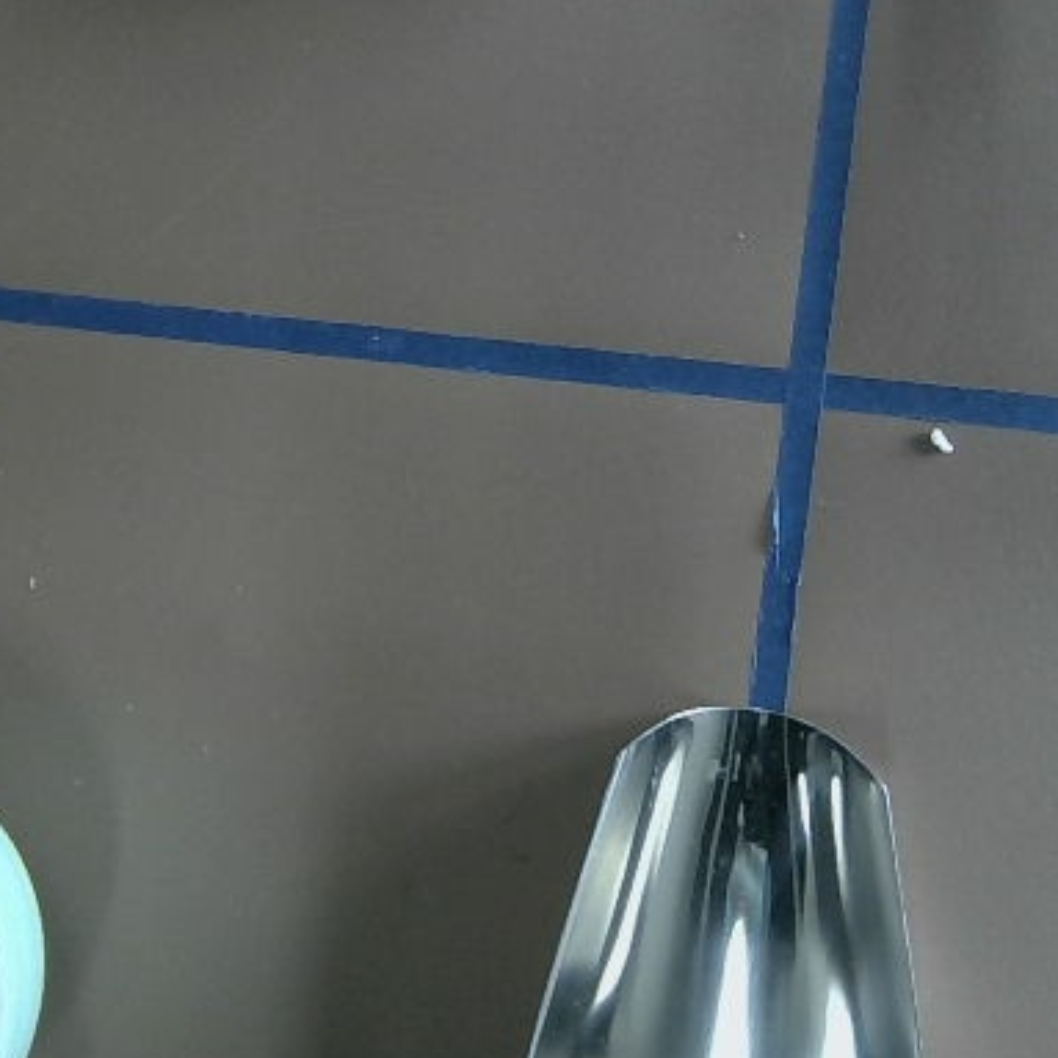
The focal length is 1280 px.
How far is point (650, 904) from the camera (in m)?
0.326
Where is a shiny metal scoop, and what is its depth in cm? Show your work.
Location: (727, 1009)
Opposite edges: (564, 933), (904, 933)
Span in the image = 904 - 564 = 340 px
Actual span ≈ 8.6 cm
Distance = focal length * actual span / span in the image = 1280 * 8.6 / 340 = 32.4 cm
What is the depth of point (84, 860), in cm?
36.4
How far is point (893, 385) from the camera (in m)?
0.351
